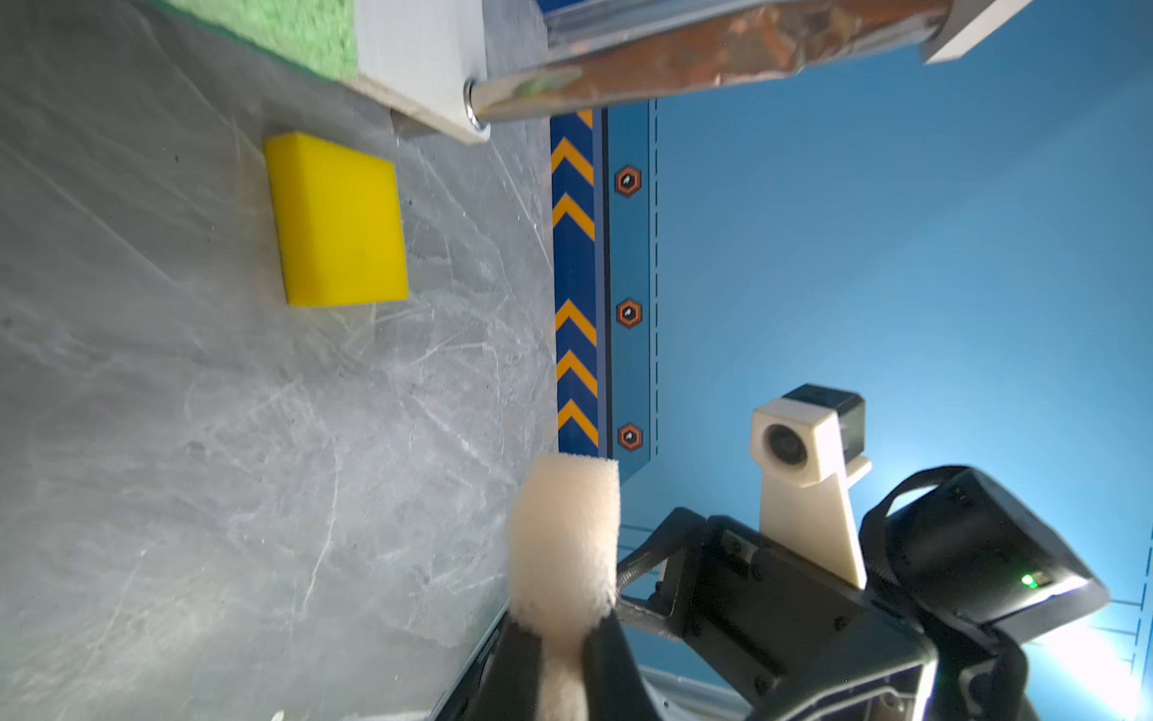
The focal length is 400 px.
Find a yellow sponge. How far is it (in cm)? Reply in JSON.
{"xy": [334, 188], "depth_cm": 22.5}
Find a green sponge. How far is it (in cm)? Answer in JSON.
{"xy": [306, 31], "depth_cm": 14.9}
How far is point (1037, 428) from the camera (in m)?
0.51
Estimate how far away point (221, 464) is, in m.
0.20
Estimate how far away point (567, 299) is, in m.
0.70
